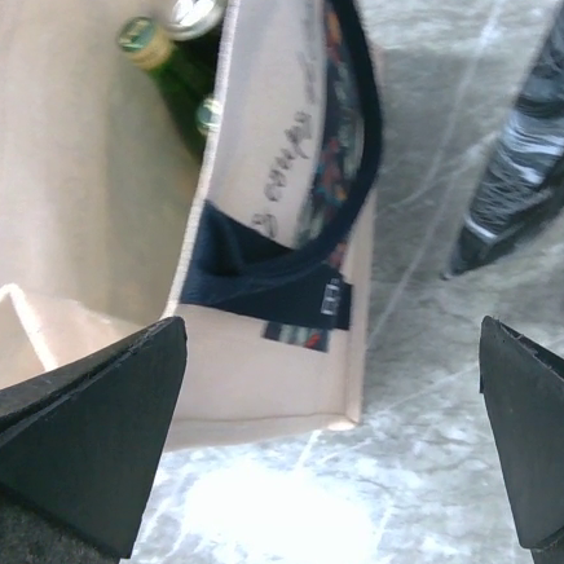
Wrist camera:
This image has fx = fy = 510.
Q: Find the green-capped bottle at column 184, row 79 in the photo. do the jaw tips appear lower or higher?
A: lower
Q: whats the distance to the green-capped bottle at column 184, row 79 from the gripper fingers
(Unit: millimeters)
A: 247
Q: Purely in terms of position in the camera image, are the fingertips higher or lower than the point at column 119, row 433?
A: higher
